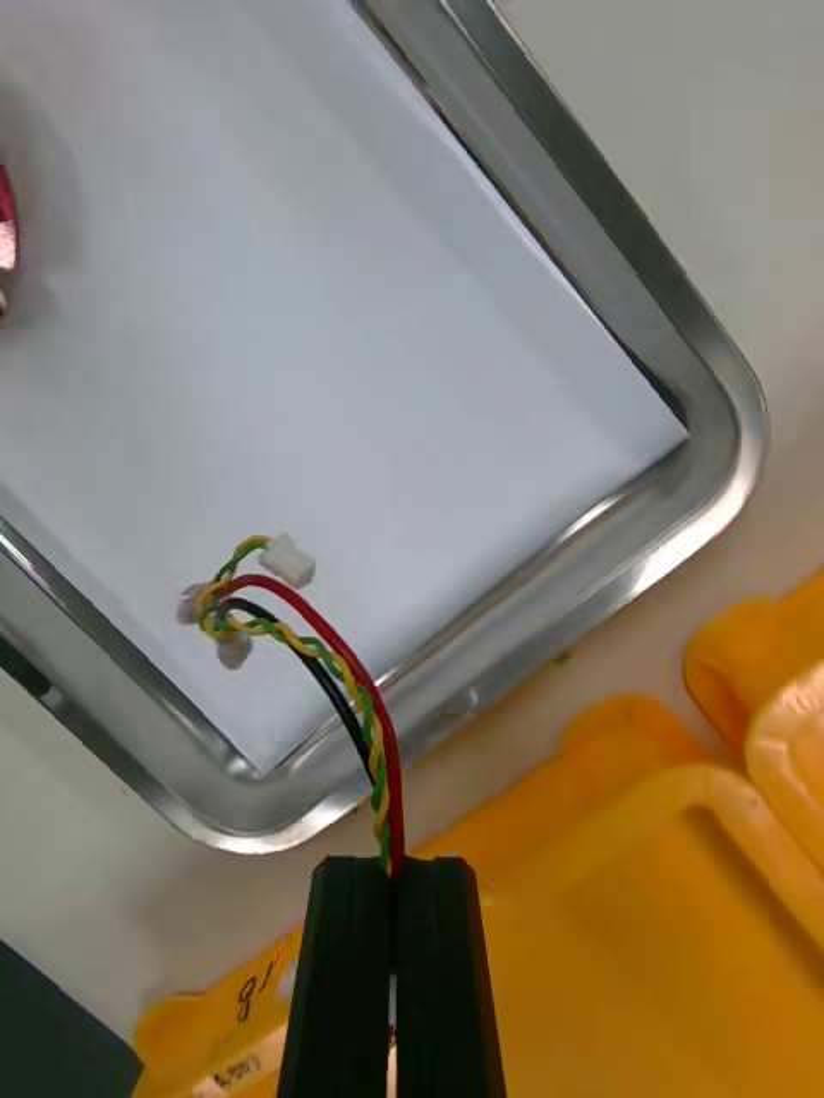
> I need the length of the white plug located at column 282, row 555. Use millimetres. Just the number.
21
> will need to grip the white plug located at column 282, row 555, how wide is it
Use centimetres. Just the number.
1.3
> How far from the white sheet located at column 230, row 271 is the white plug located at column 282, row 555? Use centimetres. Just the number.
10.1
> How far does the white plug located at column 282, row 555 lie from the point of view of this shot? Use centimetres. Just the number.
25.5
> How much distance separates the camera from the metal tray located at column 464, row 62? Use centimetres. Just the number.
19.6
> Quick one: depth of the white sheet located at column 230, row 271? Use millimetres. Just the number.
231
